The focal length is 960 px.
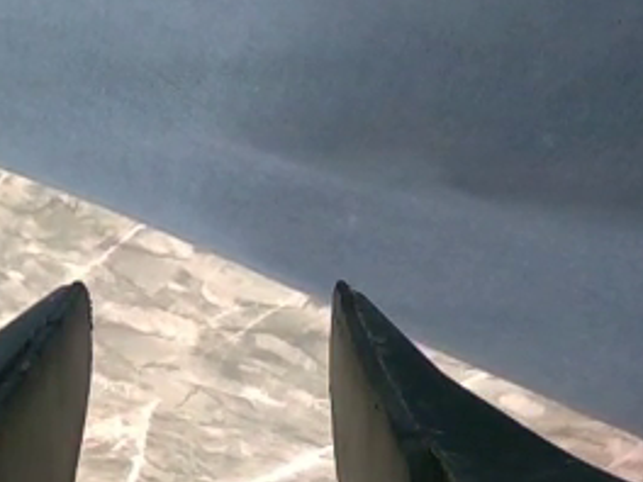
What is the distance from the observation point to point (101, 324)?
0.776 feet

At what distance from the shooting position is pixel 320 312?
0.216m

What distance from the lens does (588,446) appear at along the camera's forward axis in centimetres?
22.8

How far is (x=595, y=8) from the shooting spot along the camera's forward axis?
0.150m

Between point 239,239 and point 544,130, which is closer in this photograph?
point 544,130

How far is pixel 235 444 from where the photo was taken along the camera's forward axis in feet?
0.845

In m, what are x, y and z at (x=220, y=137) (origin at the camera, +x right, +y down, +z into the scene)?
(-0.019, -0.020, 0.180)

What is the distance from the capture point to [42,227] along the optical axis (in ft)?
0.715

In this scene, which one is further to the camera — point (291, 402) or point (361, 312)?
point (291, 402)

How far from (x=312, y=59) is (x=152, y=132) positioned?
3.6 cm

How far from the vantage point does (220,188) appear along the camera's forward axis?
0.185 metres

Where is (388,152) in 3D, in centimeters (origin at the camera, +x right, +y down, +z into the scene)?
(1.2, -1.6, 17.5)

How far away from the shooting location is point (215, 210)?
0.187m

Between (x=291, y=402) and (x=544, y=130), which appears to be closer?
(x=544, y=130)

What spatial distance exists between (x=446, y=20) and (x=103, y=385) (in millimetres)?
146

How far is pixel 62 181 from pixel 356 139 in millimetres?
64

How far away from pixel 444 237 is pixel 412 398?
0.087 meters

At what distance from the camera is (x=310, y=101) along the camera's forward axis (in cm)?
17.1

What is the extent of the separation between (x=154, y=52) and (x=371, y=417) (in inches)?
3.73

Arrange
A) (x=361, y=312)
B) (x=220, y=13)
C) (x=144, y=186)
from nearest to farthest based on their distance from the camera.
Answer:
(x=361, y=312)
(x=220, y=13)
(x=144, y=186)

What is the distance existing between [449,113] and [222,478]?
0.145 meters

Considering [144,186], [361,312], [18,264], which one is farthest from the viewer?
[18,264]

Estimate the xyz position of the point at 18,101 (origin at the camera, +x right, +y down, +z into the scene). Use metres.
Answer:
(-0.060, -0.028, 0.185)
